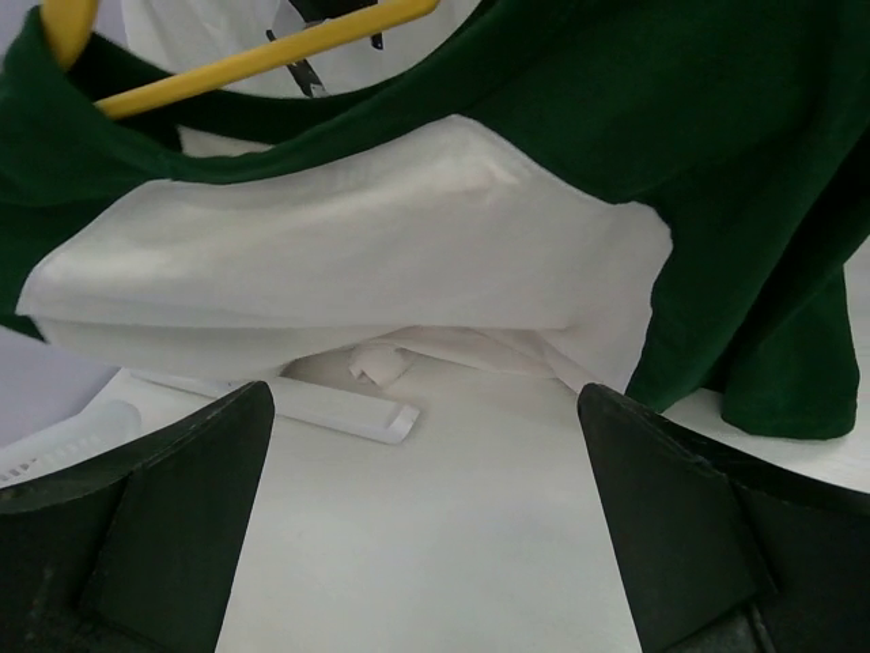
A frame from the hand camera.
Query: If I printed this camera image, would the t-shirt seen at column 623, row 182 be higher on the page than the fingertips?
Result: yes
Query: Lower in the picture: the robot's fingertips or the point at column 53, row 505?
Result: the point at column 53, row 505
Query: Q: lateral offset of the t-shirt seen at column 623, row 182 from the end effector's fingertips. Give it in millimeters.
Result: 70 right
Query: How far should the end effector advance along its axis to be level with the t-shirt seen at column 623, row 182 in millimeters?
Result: 86
